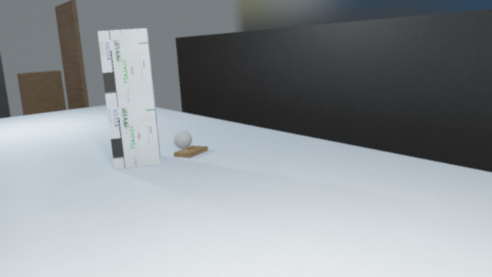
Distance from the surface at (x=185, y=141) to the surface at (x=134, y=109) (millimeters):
171
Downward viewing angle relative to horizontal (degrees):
11
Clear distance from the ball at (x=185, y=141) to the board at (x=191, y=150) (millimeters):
10
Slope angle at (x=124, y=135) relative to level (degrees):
90
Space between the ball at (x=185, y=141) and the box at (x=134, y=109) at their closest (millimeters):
50
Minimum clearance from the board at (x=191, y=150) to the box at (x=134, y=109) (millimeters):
27
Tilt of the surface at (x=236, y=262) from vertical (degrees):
90
